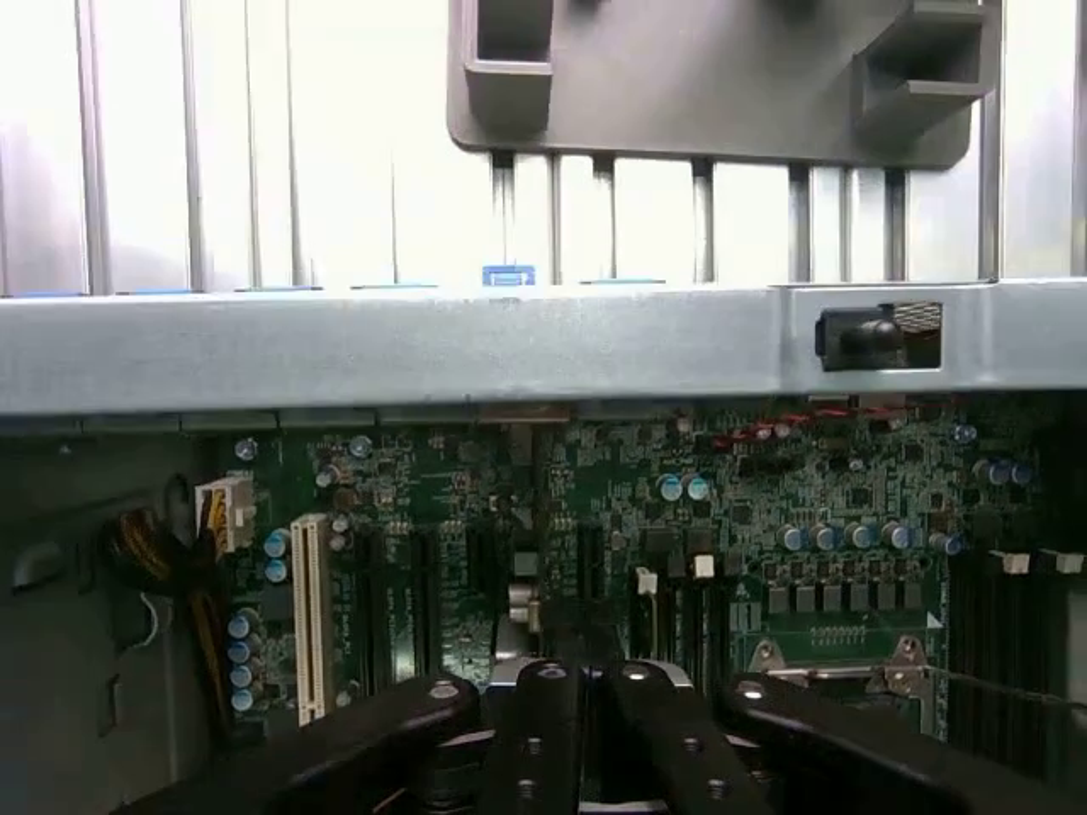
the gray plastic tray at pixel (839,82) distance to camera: 0.26 m.
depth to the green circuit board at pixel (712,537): 0.25 m.
